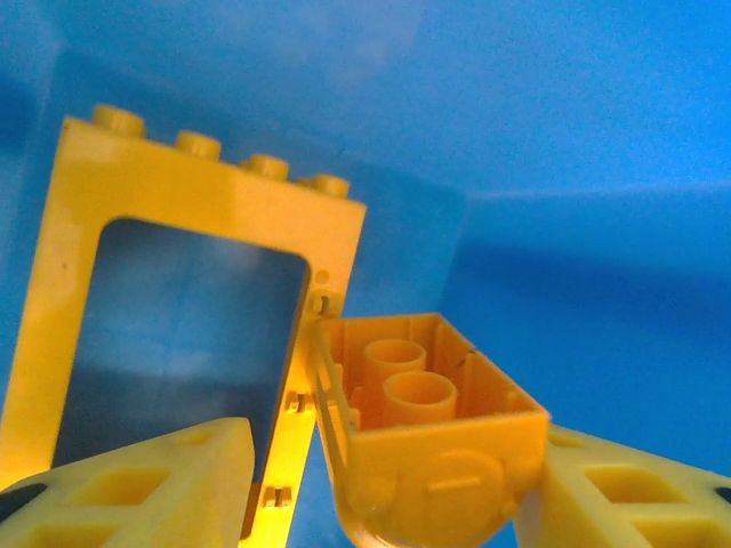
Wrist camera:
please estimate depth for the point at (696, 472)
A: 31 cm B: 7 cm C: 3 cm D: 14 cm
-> B
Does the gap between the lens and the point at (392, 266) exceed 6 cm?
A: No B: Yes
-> B
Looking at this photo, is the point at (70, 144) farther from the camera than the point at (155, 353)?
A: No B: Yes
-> A
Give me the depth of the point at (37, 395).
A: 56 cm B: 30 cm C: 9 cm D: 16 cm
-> C
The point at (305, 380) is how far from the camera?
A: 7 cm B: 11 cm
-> B
